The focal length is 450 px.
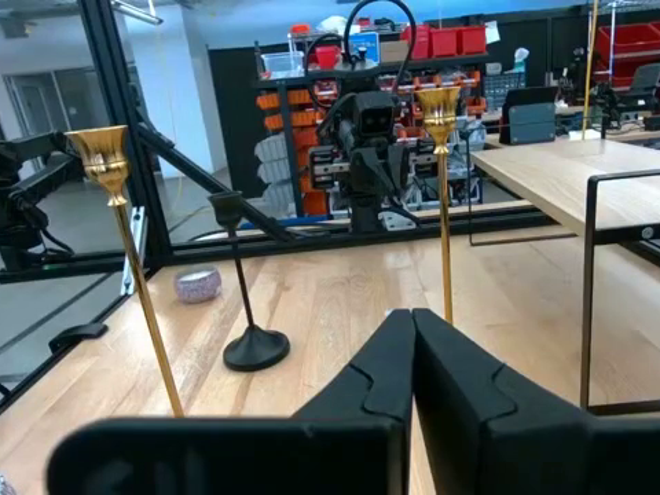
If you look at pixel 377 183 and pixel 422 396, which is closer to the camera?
pixel 422 396

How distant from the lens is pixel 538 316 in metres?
0.47

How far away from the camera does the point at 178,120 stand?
16.596 feet

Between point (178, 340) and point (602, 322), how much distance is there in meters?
0.47

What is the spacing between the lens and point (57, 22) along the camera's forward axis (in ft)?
14.96

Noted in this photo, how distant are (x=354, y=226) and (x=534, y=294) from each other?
0.34 meters

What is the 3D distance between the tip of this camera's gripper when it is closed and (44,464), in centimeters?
39.0

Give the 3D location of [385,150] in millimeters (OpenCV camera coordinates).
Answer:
(75, -128, 585)

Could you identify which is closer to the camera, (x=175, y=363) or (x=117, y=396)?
(x=117, y=396)

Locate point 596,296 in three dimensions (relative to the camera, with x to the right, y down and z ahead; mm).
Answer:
(314, 57, 497)

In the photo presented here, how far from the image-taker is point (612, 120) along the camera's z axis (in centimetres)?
234.6

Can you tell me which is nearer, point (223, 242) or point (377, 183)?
point (377, 183)

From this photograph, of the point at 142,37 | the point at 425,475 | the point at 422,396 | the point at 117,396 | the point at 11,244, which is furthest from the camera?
the point at 142,37

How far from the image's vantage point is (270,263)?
2.442 feet

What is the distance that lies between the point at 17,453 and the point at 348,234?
1.709 feet

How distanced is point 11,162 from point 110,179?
0.66 metres

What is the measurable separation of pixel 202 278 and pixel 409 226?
35.3cm

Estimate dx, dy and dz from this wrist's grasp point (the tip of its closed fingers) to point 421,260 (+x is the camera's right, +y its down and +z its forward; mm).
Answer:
(121, 1, 561)

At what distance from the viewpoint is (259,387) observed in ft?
1.39

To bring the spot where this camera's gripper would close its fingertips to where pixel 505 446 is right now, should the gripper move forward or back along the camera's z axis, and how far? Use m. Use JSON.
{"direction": "back", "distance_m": 0.058}

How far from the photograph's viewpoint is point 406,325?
3.68 inches

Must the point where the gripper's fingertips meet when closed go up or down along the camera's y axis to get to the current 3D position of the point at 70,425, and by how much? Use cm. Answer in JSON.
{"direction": "down", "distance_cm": 13.9}

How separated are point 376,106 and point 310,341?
30.7 cm

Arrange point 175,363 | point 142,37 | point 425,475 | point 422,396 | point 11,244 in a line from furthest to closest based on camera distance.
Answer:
point 142,37, point 11,244, point 175,363, point 425,475, point 422,396

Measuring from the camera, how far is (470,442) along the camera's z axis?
0.06 meters

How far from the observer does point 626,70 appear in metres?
3.43

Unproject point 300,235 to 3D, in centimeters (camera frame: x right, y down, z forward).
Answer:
(-4.9, -2.0, 77.9)
